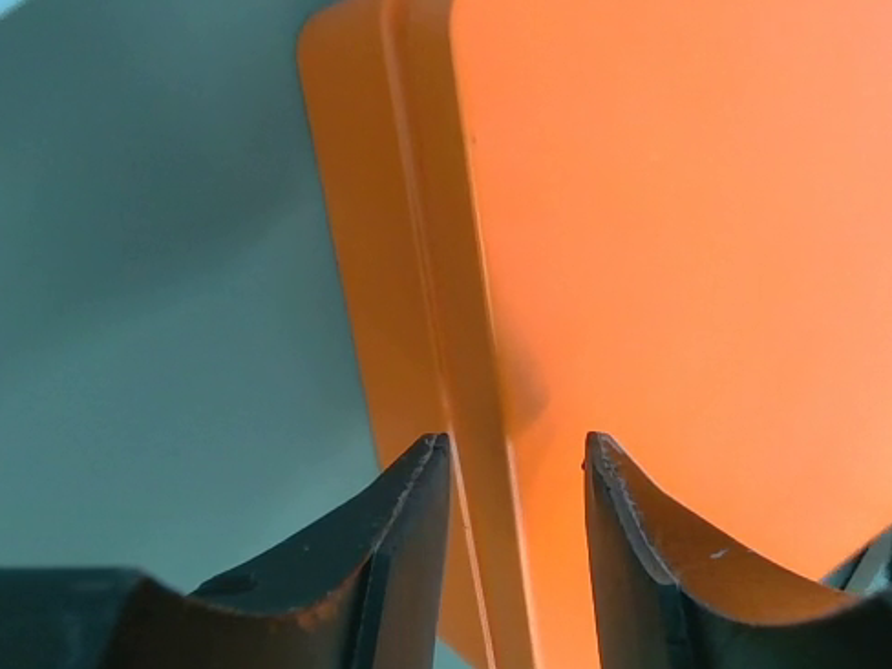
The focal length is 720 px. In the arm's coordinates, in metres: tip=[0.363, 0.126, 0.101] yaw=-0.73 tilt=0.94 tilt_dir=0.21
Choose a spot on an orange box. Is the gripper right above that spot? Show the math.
Orange box: pixel (713, 211)
Where the gripper would land: (453, 429)
Offset right in the image ≈ 0.071 m
Offset up in the image ≈ 0.051 m
Image right, in the arm's axes = (cos(yaw), sin(yaw)) = (cos(-0.73), sin(-0.73)) = (0.745, -0.667)
Image up, in the arm's axes = (-sin(yaw), cos(yaw)) = (0.667, 0.745)
Move = offset right × image right + offset up × image up = 0.071 × (0.745, -0.667) + 0.051 × (0.667, 0.745) = (0.087, -0.009) m
Target = tip + move = (0.363, 0.126) + (0.087, -0.009) = (0.450, 0.117) m
Distance to move = √(0.087² + (-0.009)²) = 0.087 m
Lined up (within 0.02 m)? 0.087 ≥ 0.02, so no
